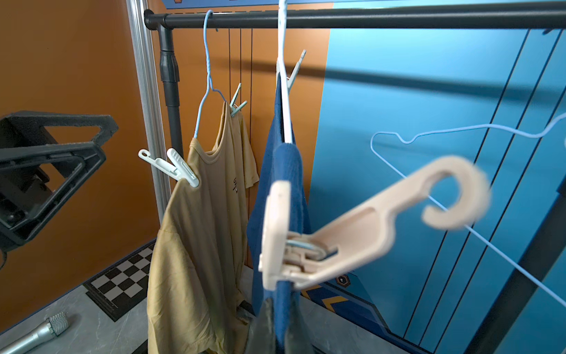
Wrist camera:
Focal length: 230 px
Q1. Which is nearer to the camera, would you say: point <155, 184> or point <5, 353>?
A1. point <5, 353>

Q2. Which is nearer to the camera, would you say: point <454, 334> or point <134, 291>?
A2. point <454, 334>

Q3. Which is nearer to the camera, would you say: point <41, 325> or point <222, 15>?
A3. point <222, 15>

Q4. Tell me the distance between point <5, 353> and point <134, 291>. Give it in centimetres.
A4. 25.6 cm

Q5. How far from the camera would you say point <5, 352> is? Give it in centimetres.
A5. 51.6 cm

Q6. I want to know how far point <5, 352> is from point <454, 334>. Give it in centimetres.
A6. 105.3 cm

Q7. How far is point <41, 325> located from point <222, 15>? Give it in centimetres.
A7. 78.5 cm

